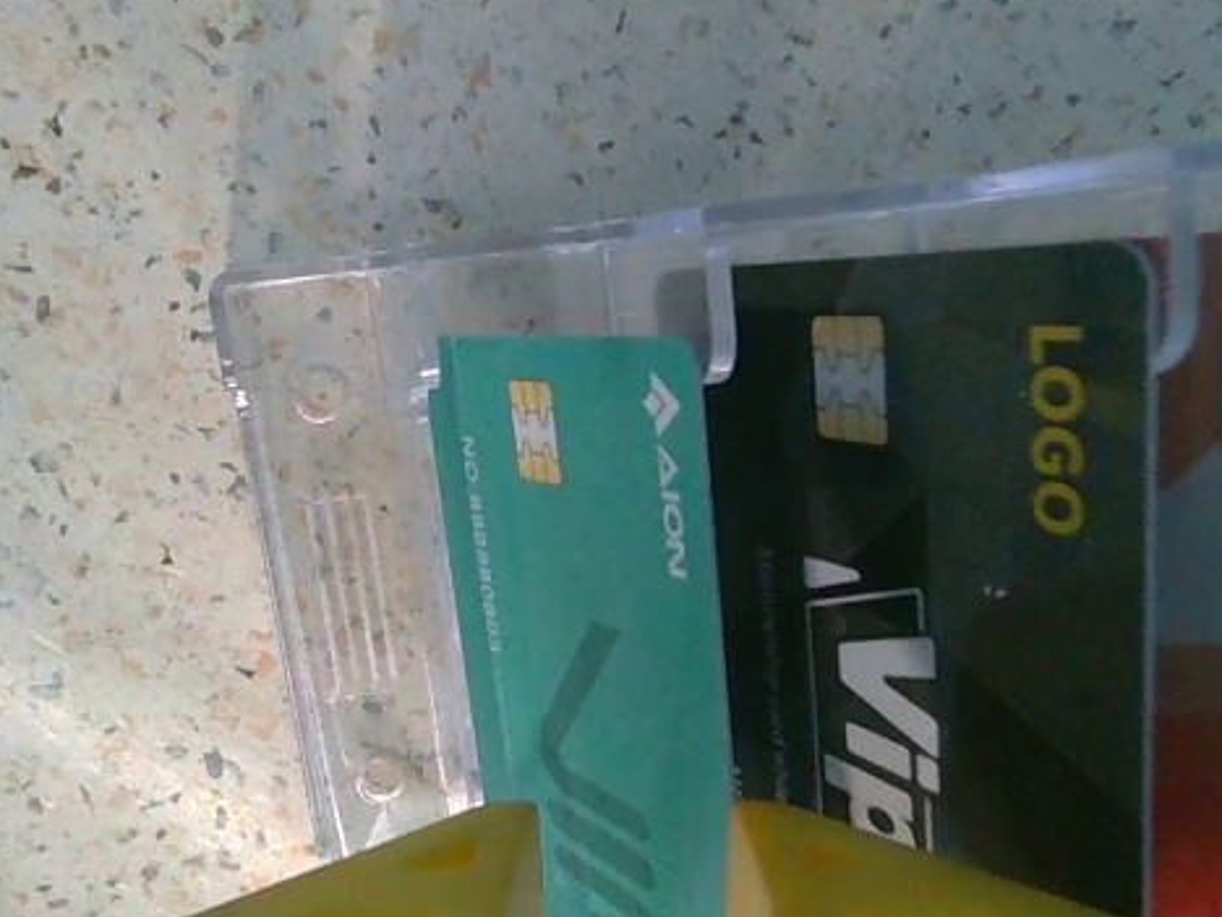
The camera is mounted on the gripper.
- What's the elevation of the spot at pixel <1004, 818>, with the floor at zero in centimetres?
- 8.5 centimeters.
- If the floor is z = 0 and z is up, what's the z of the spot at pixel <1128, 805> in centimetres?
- 9.3 centimeters.
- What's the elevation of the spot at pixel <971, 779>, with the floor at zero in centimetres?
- 8.3 centimeters.
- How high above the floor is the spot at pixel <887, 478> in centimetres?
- 7.7 centimeters.
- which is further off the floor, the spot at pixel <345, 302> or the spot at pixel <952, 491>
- The spot at pixel <952, 491>.
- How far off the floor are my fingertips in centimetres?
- 7.3 centimeters.
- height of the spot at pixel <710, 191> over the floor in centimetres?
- 0.0 centimeters.
